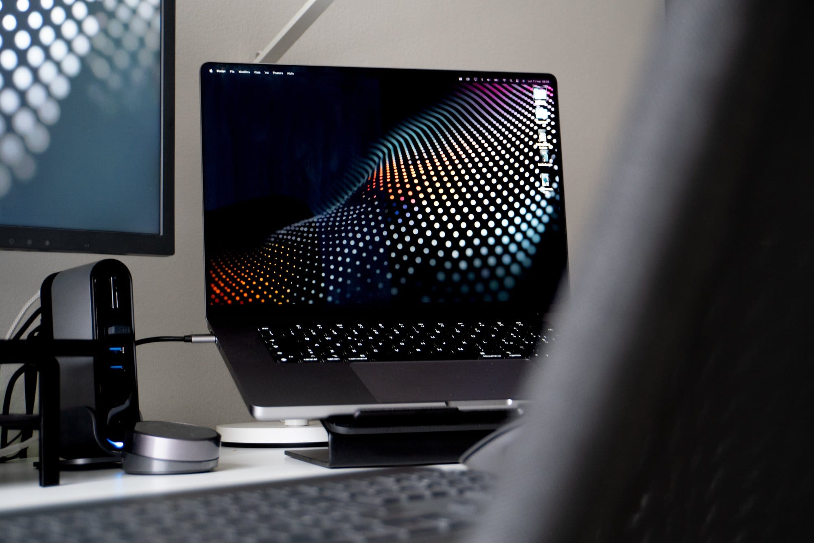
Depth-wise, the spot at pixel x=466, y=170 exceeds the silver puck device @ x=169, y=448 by 27.5 centimeters.
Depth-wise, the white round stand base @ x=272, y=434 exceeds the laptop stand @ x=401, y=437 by 14.6 centimeters.
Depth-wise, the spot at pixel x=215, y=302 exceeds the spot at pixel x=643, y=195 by 57.9 centimeters.
